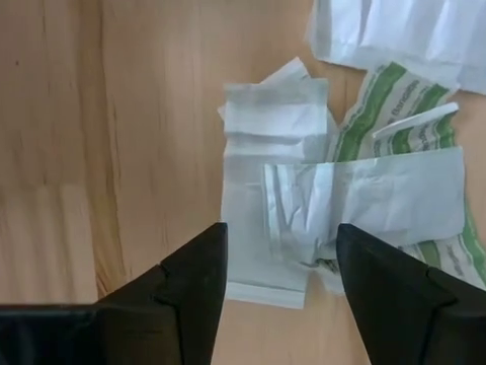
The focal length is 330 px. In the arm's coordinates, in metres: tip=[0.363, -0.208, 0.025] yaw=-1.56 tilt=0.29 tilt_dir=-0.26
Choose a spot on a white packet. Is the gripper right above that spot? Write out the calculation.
White packet: at (276, 228)
Going straight down, the gripper lands at: (282, 239)
Error right in the image ≈ -0.002 m
Error up in the image ≈ 0.004 m
Image right, in the arm's axes = (cos(yaw), sin(yaw)) = (cos(-1.56), sin(-1.56)) = (0.011, -1.000)
Image up, in the arm's axes = (-sin(yaw), cos(yaw)) = (1.000, 0.011)
Move = error right * image right + error up * image up = -0.002 * (0.011, -1.000) + 0.004 * (1.000, 0.011) = (0.004, 0.002) m
Goal = tip + move = (0.363, -0.208) + (0.004, 0.002) = (0.367, -0.206) m
Length of the move = sqrt(0.004^2 + 0.002^2) = 0.004 m
Lined up (within 0.02 m)? 0.004 < 0.02, so yes
